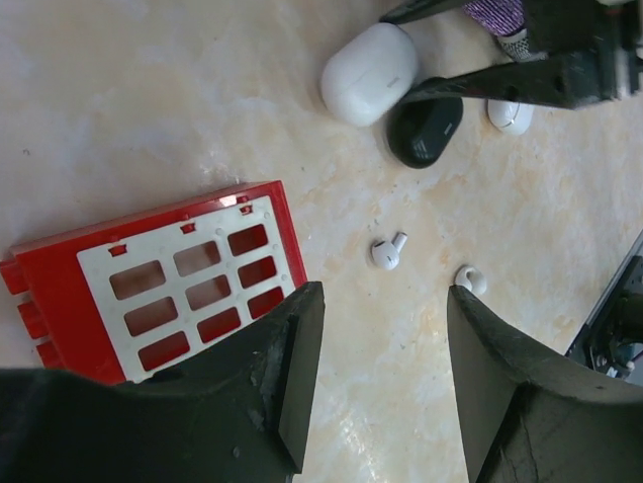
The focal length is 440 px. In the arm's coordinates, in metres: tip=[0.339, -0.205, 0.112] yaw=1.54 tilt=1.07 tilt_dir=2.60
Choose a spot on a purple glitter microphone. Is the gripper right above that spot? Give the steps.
Purple glitter microphone: pixel (501, 24)
Spot straight below the gripper: (290, 283)
Error right in the image ≈ 0.170 m
Error up in the image ≈ 0.171 m
Image right, in the arm's axes = (cos(yaw), sin(yaw)) = (cos(1.54), sin(1.54)) = (0.031, 1.000)
Image up, in the arm's axes = (-sin(yaw), cos(yaw)) = (-1.000, 0.031)
Move = error right · image right + error up · image up = 0.170 · (0.031, 1.000) + 0.171 · (-1.000, 0.031) = (-0.166, 0.175) m
Goal = tip + move = (0.339, -0.205) + (-0.166, 0.175) = (0.173, -0.030) m
Distance to move = √((-0.166)² + 0.175²) = 0.241 m
Lined up (within 0.02 m)? 0.241 ≥ 0.02, so no
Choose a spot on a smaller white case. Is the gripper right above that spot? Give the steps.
Smaller white case: pixel (370, 72)
Spot straight below the gripper: (290, 283)
Error right in the image ≈ 0.047 m
Error up in the image ≈ 0.105 m
Image right, in the arm's axes = (cos(yaw), sin(yaw)) = (cos(1.54), sin(1.54)) = (0.031, 1.000)
Image up, in the arm's axes = (-sin(yaw), cos(yaw)) = (-1.000, 0.031)
Move = error right · image right + error up · image up = 0.047 · (0.031, 1.000) + 0.105 · (-1.000, 0.031) = (-0.104, 0.050) m
Goal = tip + move = (0.339, -0.205) + (-0.104, 0.050) = (0.235, -0.155) m
Distance to move = √((-0.104)² + 0.050²) = 0.115 m
Lined up (within 0.02 m)? 0.115 ≥ 0.02, so no
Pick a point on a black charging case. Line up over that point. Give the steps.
Black charging case: pixel (424, 121)
Spot straight below the gripper: (290, 283)
Error right in the image ≈ 0.097 m
Error up in the image ≈ 0.091 m
Image right, in the arm's axes = (cos(yaw), sin(yaw)) = (cos(1.54), sin(1.54)) = (0.031, 1.000)
Image up, in the arm's axes = (-sin(yaw), cos(yaw)) = (-1.000, 0.031)
Move = error right · image right + error up · image up = 0.097 · (0.031, 1.000) + 0.091 · (-1.000, 0.031) = (-0.088, 0.100) m
Goal = tip + move = (0.339, -0.205) + (-0.088, 0.100) = (0.251, -0.105) m
Distance to move = √((-0.088)² + 0.100²) = 0.133 m
Lined up before moving (within 0.02 m)? 0.133 ≥ 0.02, so no
